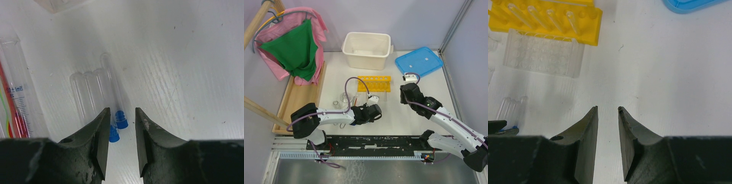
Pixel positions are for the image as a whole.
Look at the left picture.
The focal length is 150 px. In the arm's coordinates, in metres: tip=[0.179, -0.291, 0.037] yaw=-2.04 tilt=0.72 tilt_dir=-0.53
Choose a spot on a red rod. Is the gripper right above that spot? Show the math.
Red rod: pixel (19, 126)
Going straight down, the gripper lands at: (121, 104)
Offset right in the image ~ -0.118 m
Offset up in the image ~ -0.022 m
Image right, in the arm's axes = (cos(yaw), sin(yaw)) = (cos(-2.04), sin(-2.04)) = (-0.452, -0.892)
Image up, in the arm's axes = (-sin(yaw), cos(yaw)) = (0.892, -0.452)
Move = offset right * image right + offset up * image up = -0.118 * (-0.452, -0.892) + (-0.022) * (0.892, -0.452) = (0.034, 0.115) m
Goal = tip + move = (0.179, -0.291) + (0.034, 0.115) = (0.213, -0.176) m
Distance to move = sqrt(0.034**2 + 0.115**2) = 0.120 m
Lined up (within 0.02 m)? 0.120 >= 0.02, so no
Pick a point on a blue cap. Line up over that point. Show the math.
Blue cap: pixel (121, 119)
Going straight down, the gripper lands at: (121, 104)
Offset right in the image ~ 0.000 m
Offset up in the image ~ -0.016 m
Image right, in the arm's axes = (cos(yaw), sin(yaw)) = (cos(-2.04), sin(-2.04)) = (-0.452, -0.892)
Image up, in the arm's axes = (-sin(yaw), cos(yaw)) = (0.892, -0.452)
Move = offset right * image right + offset up * image up = 0.000 * (-0.452, -0.892) + (-0.016) * (0.892, -0.452) = (-0.014, 0.007) m
Goal = tip + move = (0.179, -0.291) + (-0.014, 0.007) = (0.165, -0.284) m
Distance to move = sqrt((-0.014)**2 + 0.007**2) = 0.016 m
Lined up to begin with (within 0.02 m)? 0.016 < 0.02, so yes
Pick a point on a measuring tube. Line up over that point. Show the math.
Measuring tube: pixel (23, 99)
Going straight down, the gripper lands at: (121, 104)
Offset right in the image ~ -0.111 m
Offset up in the image ~ 0.009 m
Image right, in the arm's axes = (cos(yaw), sin(yaw)) = (cos(-2.04), sin(-2.04)) = (-0.452, -0.892)
Image up, in the arm's axes = (-sin(yaw), cos(yaw)) = (0.892, -0.452)
Move = offset right * image right + offset up * image up = -0.111 * (-0.452, -0.892) + 0.009 * (0.892, -0.452) = (0.058, 0.095) m
Goal = tip + move = (0.179, -0.291) + (0.058, 0.095) = (0.237, -0.196) m
Distance to move = sqrt(0.058**2 + 0.095**2) = 0.111 m
Lined up to begin with (within 0.02 m)? 0.111 >= 0.02, so no
